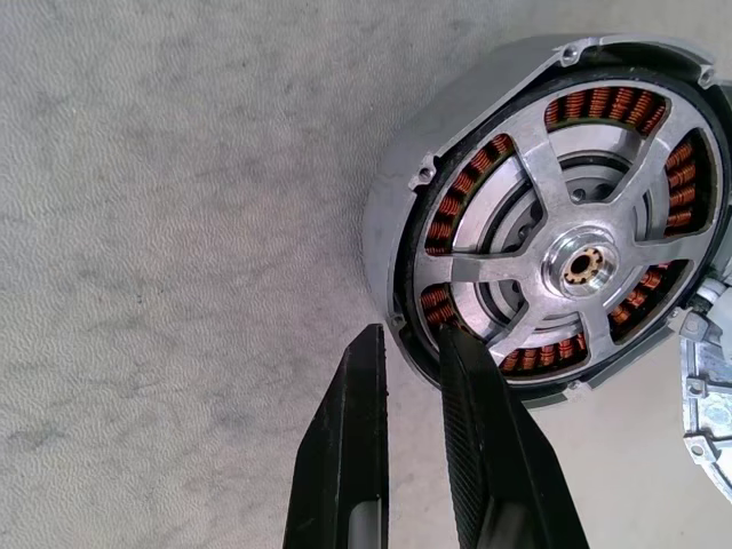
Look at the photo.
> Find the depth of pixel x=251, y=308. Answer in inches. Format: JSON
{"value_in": 4.8}
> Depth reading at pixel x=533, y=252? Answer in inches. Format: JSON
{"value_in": 4.0}
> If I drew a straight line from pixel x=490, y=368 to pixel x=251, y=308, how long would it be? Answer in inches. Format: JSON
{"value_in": 2.7}
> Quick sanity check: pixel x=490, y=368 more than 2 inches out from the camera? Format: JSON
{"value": true}
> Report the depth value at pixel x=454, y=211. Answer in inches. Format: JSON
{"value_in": 3.9}
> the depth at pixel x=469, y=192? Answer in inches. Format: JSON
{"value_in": 3.8}
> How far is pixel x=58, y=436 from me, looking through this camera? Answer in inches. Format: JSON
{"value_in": 4.6}
